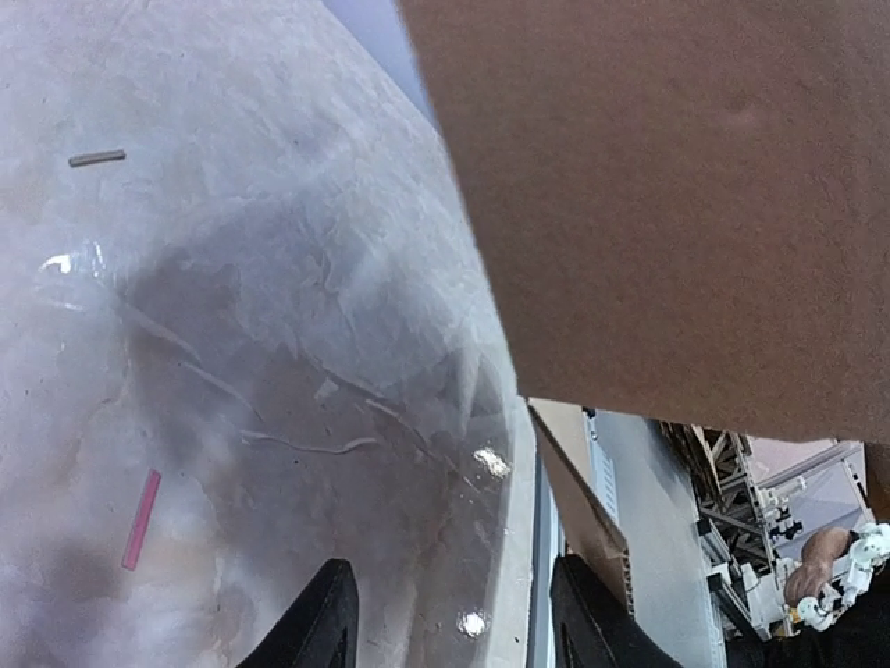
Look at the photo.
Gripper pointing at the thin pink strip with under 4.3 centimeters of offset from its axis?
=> nope
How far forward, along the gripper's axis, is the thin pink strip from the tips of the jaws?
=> about 2.7 centimeters
